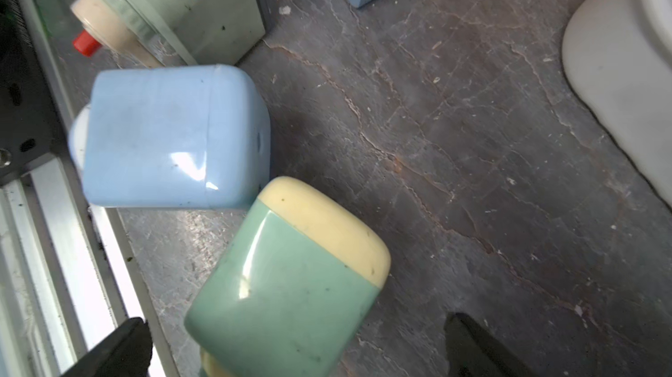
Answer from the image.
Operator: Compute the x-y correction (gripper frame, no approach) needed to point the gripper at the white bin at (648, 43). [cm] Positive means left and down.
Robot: (-14.9, -7.5)
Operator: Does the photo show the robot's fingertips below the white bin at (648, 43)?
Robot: yes
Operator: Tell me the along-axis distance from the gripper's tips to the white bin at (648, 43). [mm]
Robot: 75
